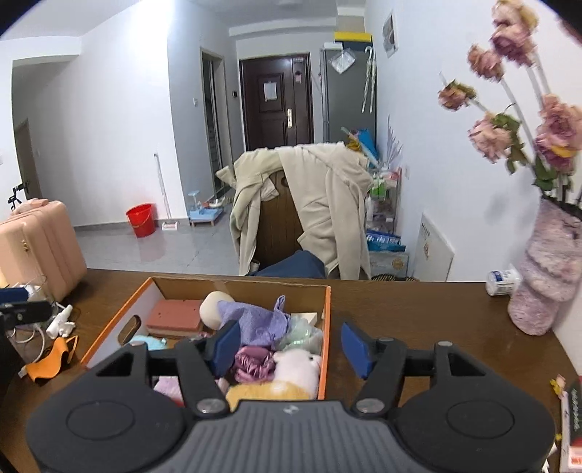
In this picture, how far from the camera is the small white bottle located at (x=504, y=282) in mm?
420 millimeters.
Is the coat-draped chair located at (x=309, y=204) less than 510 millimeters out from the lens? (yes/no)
No.
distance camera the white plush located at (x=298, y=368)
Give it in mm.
302 millimeters.
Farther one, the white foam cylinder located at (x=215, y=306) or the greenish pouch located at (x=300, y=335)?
The white foam cylinder.
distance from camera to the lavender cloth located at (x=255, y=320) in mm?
372 millimeters.
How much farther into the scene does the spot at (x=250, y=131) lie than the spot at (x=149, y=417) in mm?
4102 millimeters.
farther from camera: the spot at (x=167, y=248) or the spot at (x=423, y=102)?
The spot at (x=167, y=248).
